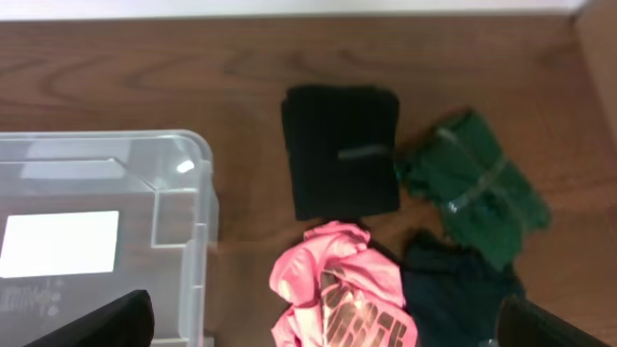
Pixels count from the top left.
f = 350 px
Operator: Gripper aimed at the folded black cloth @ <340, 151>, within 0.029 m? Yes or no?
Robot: no
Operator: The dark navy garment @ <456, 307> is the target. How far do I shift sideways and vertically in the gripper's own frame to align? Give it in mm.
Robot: 145 mm right, 207 mm down
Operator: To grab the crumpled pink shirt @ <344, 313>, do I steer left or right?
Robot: right
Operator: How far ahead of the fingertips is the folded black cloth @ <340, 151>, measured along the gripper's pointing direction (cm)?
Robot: around 33.4 cm
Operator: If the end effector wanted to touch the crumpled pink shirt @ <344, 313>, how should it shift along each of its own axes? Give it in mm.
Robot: 19 mm right, 195 mm down, 209 mm forward
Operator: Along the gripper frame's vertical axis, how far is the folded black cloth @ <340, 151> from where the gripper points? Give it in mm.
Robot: 59 mm down
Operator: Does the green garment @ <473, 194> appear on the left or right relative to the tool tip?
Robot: right
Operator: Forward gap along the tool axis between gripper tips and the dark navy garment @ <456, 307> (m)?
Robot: around 0.230 m
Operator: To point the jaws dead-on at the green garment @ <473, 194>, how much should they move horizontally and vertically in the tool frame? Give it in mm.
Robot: 174 mm right, 102 mm down
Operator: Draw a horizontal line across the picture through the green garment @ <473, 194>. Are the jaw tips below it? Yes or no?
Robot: yes
